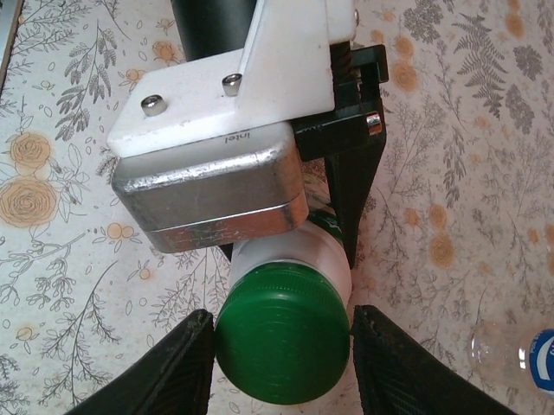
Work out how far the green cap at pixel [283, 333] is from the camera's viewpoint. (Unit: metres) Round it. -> 0.09
